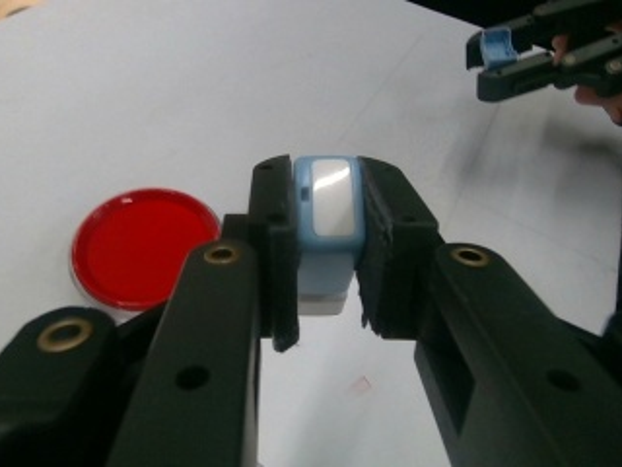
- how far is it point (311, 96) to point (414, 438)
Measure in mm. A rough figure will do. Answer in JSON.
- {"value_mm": 249}
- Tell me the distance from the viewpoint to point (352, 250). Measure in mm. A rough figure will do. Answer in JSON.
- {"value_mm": 99}
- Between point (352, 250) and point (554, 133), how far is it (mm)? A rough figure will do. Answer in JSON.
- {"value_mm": 329}
